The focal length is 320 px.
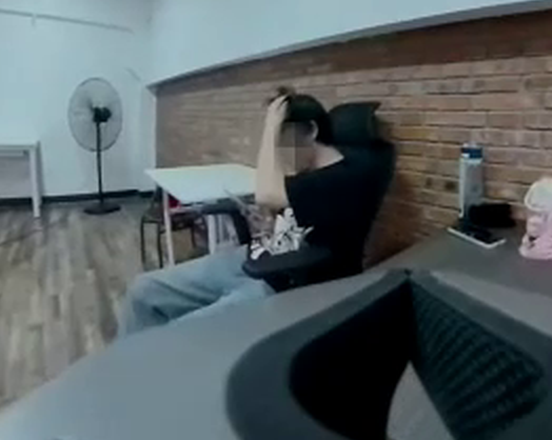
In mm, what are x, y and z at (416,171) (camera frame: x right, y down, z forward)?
(501, -162, 1087)

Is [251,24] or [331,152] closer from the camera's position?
[331,152]

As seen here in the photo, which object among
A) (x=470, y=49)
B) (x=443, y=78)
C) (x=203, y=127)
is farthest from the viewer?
(x=203, y=127)

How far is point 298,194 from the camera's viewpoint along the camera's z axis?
2.993 ft

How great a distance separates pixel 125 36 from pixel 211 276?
3515 mm

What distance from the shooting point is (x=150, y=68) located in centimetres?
355.8

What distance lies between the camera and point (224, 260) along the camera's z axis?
1208 mm

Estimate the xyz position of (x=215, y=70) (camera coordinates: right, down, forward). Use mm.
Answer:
(-509, -1079, 2337)

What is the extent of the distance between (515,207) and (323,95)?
99.7 centimetres

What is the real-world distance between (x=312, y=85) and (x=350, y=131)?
1.677ft

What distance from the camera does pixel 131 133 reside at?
12.505ft

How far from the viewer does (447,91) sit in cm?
90.2

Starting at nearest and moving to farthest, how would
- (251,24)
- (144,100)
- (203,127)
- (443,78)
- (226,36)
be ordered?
(443,78)
(251,24)
(226,36)
(203,127)
(144,100)

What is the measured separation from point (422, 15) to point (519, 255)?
2.573 feet

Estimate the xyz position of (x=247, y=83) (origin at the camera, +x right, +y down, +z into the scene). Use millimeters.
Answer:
(-223, -856, 2008)

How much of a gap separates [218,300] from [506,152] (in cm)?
104.7

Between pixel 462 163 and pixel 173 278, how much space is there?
3.377 feet

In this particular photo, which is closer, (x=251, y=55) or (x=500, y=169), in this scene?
(x=500, y=169)

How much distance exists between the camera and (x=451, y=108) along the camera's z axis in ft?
2.962

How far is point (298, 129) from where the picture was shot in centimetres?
99.6

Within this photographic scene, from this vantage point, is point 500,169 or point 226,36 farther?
point 226,36

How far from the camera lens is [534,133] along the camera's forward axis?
694 millimetres

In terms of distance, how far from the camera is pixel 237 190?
4.820 ft
